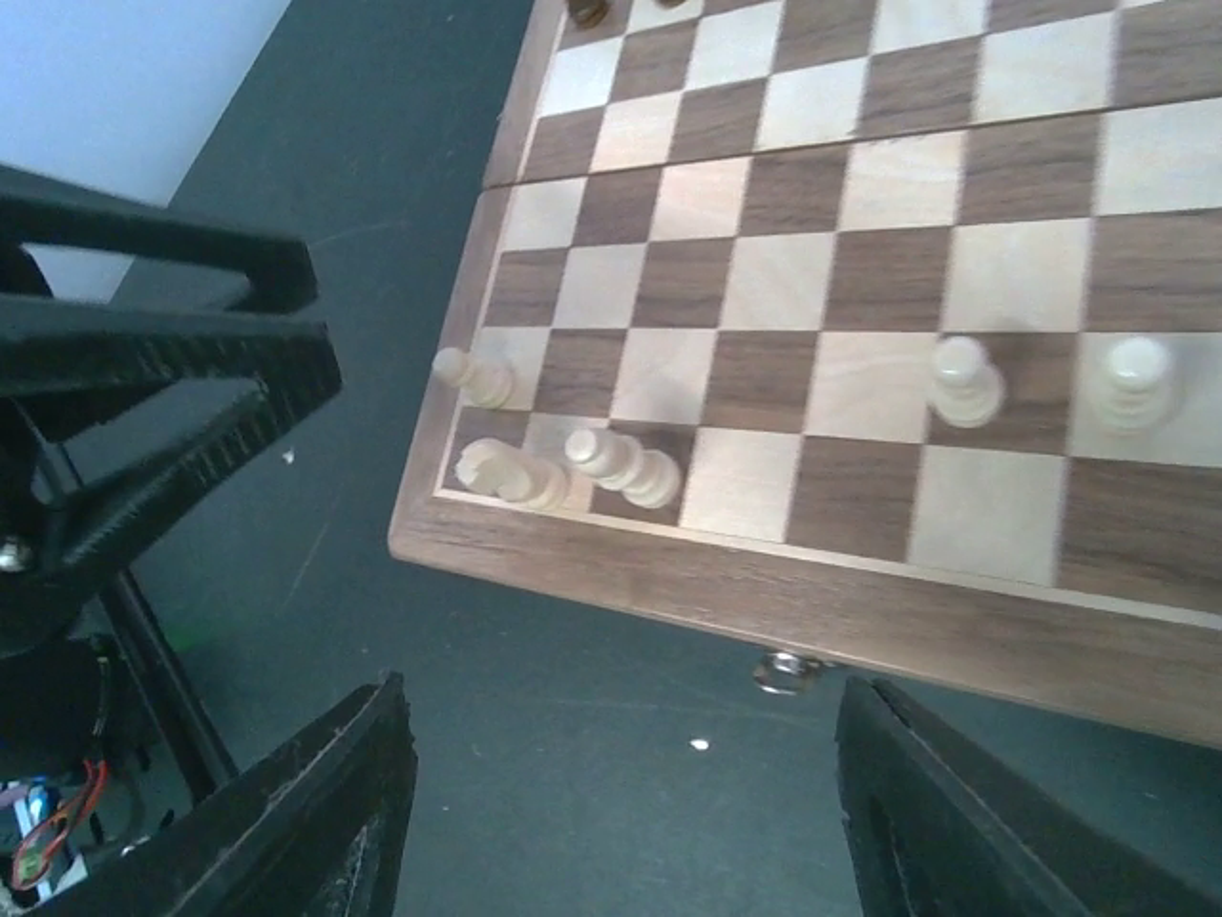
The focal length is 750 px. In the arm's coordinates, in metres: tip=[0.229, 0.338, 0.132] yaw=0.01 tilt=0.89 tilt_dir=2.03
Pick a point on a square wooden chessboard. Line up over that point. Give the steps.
Square wooden chessboard: pixel (749, 205)
Going straight down, the gripper lands at: (821, 717)
Gap right in the image ≈ -0.009 m
Gap up in the image ≈ 0.147 m
Image right, in the arm's axes = (cos(yaw), sin(yaw)) = (cos(0.01), sin(0.01)) = (1.000, 0.010)
Image up, in the arm's axes = (-sin(yaw), cos(yaw)) = (-0.010, 1.000)
Move = gap right × image right + gap up × image up = -0.009 × (1.000, 0.010) + 0.147 × (-0.010, 1.000) = (-0.010, 0.147) m
Goal = tip + move = (0.229, 0.338) + (-0.010, 0.147) = (0.219, 0.485) m
Length of the move = √((-0.010)² + 0.147²) = 0.147 m
Lined up already (within 0.02 m)? 0.147 ≥ 0.02, so no
